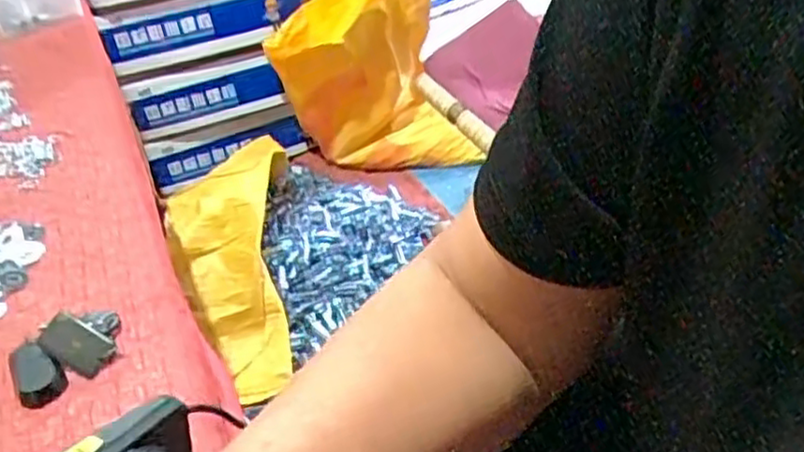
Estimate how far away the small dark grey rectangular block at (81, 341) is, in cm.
49.4
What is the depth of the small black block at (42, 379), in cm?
48.1
